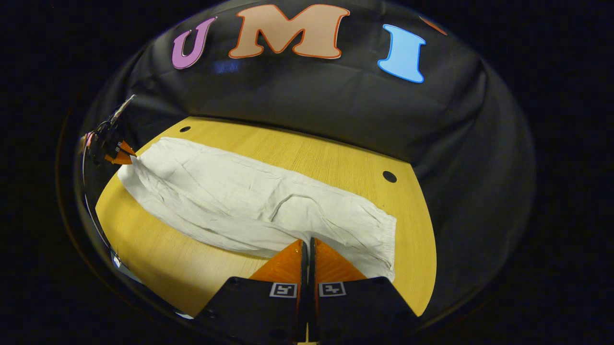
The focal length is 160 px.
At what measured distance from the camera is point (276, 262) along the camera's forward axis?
9.9 centimetres

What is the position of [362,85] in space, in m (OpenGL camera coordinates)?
(0.173, 0.320, -0.376)

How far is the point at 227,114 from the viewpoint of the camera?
51.2cm

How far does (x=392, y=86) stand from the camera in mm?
355

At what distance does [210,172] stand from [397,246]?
505mm

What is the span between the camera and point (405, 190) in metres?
0.426

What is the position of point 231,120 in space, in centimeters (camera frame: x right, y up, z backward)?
(-33.4, 28.1, -58.7)

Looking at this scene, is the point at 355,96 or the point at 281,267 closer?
the point at 281,267

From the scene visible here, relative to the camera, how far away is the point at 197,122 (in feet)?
1.801

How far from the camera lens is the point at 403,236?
0.299m

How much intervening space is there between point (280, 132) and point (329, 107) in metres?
0.214

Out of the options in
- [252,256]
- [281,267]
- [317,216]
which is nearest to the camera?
[281,267]

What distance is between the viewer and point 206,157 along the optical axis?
38.5 cm

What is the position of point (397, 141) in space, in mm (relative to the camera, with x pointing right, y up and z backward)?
(341, 150, -495)

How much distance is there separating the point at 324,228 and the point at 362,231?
0.085 meters

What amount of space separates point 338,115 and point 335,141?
0.133 metres

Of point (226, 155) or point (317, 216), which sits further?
point (226, 155)

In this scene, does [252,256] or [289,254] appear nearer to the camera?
[289,254]

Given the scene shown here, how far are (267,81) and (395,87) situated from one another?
0.416m

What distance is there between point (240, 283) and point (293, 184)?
323mm

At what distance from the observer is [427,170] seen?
1.844ft

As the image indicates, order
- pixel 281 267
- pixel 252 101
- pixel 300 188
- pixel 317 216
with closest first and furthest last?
1. pixel 281 267
2. pixel 317 216
3. pixel 300 188
4. pixel 252 101

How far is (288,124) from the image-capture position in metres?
0.525
